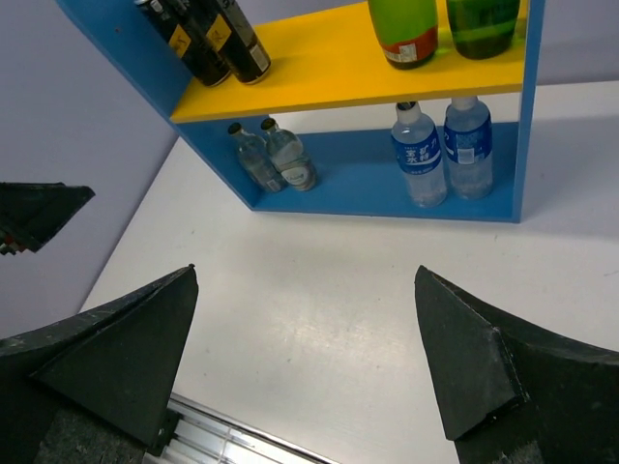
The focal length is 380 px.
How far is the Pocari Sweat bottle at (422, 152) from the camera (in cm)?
51.8
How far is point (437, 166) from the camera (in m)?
0.564
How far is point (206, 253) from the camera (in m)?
0.800
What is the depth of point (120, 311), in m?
0.096
